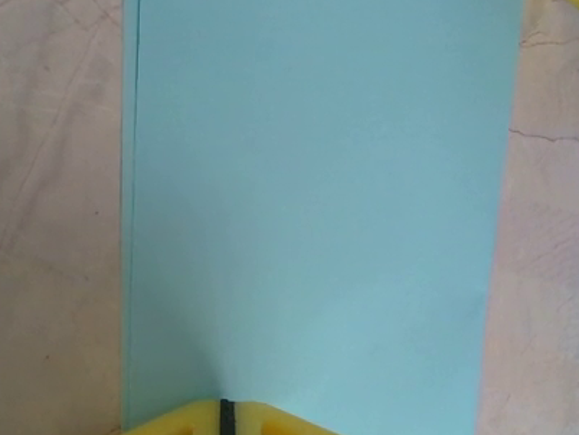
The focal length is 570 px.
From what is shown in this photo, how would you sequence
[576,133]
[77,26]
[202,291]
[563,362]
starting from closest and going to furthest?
1. [77,26]
2. [202,291]
3. [576,133]
4. [563,362]

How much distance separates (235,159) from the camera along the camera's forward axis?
0.09 metres

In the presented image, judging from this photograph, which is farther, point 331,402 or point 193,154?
point 331,402

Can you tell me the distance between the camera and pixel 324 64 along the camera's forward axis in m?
0.09

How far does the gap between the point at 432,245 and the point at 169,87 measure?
74 mm

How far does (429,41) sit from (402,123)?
1.7 centimetres

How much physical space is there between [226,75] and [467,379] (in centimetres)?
11.0

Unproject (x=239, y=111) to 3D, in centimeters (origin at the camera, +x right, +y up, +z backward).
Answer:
(-0.8, 1.6, -8.4)

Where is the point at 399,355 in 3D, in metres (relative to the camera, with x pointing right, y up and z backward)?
(0.024, -0.030, -0.128)

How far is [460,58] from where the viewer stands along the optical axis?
0.394 feet

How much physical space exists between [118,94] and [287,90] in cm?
2.9

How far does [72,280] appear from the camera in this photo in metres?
0.07

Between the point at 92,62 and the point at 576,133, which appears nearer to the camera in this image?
the point at 92,62

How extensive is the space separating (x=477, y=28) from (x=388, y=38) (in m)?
0.03

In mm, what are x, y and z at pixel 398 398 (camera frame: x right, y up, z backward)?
(24, -41, -131)

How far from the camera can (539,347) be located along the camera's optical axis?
181 mm

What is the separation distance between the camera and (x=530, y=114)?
0.477 feet

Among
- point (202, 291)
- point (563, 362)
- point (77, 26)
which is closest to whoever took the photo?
point (77, 26)

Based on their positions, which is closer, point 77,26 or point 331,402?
point 77,26

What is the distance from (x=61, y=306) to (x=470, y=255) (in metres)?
0.10

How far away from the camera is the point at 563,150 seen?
0.533ft

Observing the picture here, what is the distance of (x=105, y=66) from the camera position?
0.07 metres

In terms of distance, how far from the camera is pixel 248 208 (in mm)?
89
